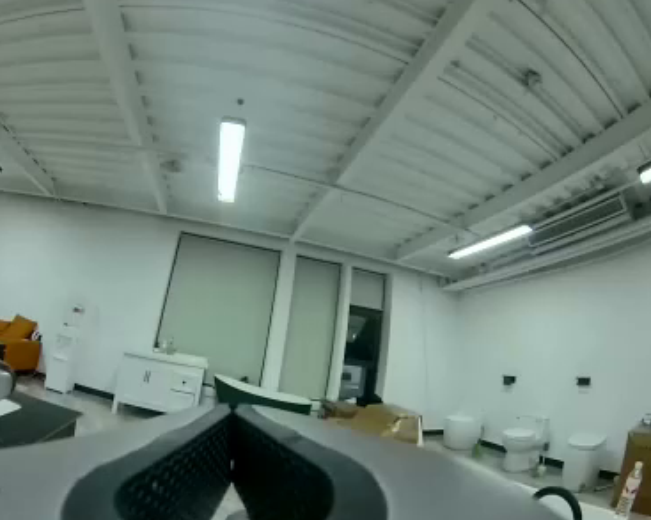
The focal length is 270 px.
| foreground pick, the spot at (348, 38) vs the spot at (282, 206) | the spot at (348, 38) |
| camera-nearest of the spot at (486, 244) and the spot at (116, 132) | the spot at (116, 132) |
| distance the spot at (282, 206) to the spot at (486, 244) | 2.51 m |
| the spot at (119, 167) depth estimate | 2.45 m |
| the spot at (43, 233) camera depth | 2.48 m |
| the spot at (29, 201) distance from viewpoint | 2.46 m |
